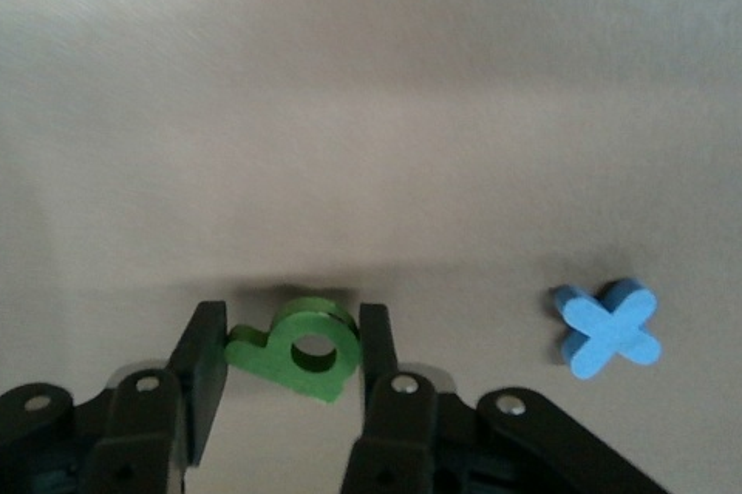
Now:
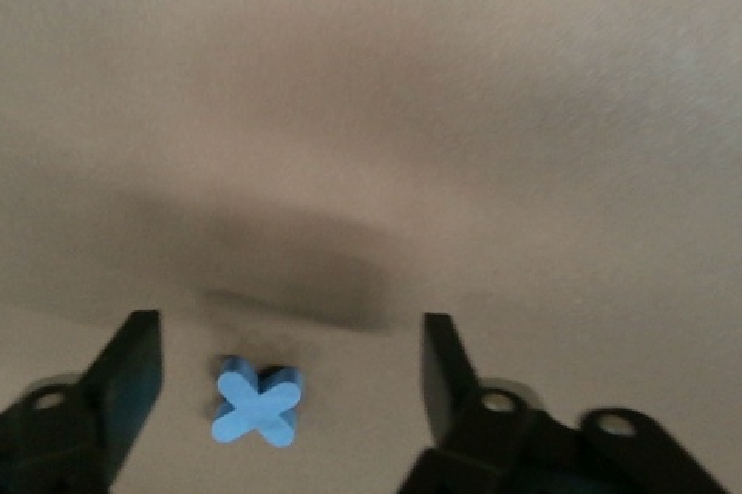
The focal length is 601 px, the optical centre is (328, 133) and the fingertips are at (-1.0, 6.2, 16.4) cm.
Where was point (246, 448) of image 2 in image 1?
[614, 376]
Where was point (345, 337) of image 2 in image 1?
[676, 225]
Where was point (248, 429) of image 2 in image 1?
[610, 356]
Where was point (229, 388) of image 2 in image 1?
[578, 317]
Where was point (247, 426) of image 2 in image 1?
[608, 353]
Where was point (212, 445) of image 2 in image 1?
[577, 384]
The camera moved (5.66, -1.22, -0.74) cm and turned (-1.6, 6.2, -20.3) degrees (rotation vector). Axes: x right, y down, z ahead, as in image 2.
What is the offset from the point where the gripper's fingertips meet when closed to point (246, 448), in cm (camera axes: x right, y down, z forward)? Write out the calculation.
Match in image 1: (614, 376)
Lens distortion: small
With the camera's turn undone = (614, 376) rotated by (1.6, -6.2, 20.3) degrees = (444, 417)
Disparity in x = 444 - 246 = 198 px
Pixels from centre = 444 - 328 = 116 px
Depth = (focal length * move right - pixels from centre * move ahead) / disparity = (601 * 5.66 - 116 * (-0.74)) / 198 = (3401.66 - (-85.84)) / 198 = 3487.5 / 198 = 17.6 cm
Right of the camera = (x - centre x) * depth / focal length = (246 - 328) * 17.6 / 601 = -2.4 cm
Down from the camera = (y - centre y) * depth / focal length = (448 - 133) * 17.6 / 601 = 9.2 cm
From the fingertips = (right, down, depth) - fingertips = (-2.4, 9.2, 17.6) - (-1.0, 6.2, 16.4) = (-1.4, 3.0, 1.2) cm
If I closed now, would that point be between the fingertips? no
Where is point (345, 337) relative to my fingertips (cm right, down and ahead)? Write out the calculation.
Match in image 1: (676, 225)
Lens distortion: small
With the camera's turn undone = (676, 225) rotated by (1.6, -6.2, 20.3) degrees = (547, 301)
Disparity in x = 547 - 345 = 202 px
Pixels from centre = 547 - 328 = 219 px
Depth = (focal length * move right - pixels from centre * move ahead) / disparity = (601 * 5.66 - 219 * (-0.74)) / 202 = (3401.66 - (-162.06)) / 202 = 3563.72 / 202 = 17.6 cm
Right of the camera = (x - centre x) * depth / focal length = (345 - 328) * 17.6 / 601 = 0.5 cm
Down from the camera = (y - centre y) * depth / focal length = (337 - 133) * 17.6 / 601 = 6.0 cm
From the fingertips = (right, down, depth) - fingertips = (0.5, 6.0, 17.6) - (-1.0, 6.2, 16.4) = (1.5, -0.2, 1.2) cm
If I closed now, would that point be between the fingertips? maybe
